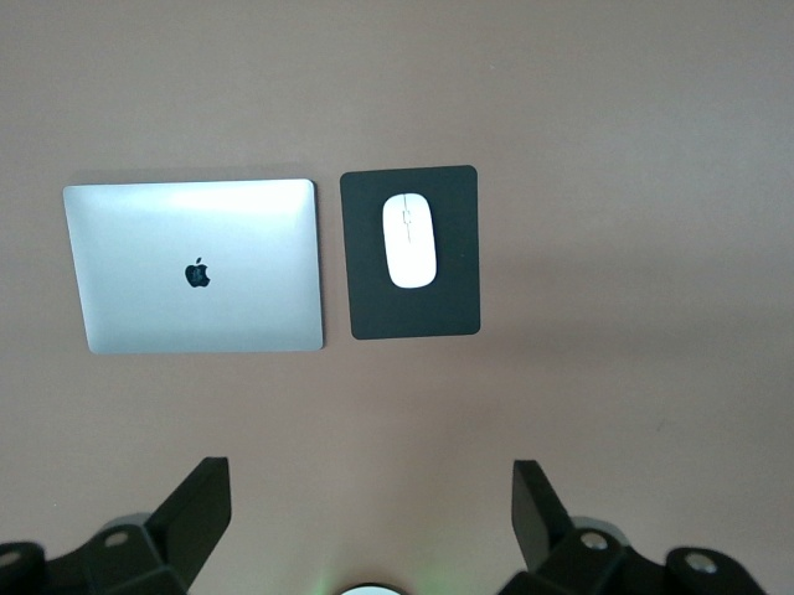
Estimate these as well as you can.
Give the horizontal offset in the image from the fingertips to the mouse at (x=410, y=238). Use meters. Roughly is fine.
Right: 0.02 meters

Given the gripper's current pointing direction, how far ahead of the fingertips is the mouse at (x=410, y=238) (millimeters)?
408 millimeters

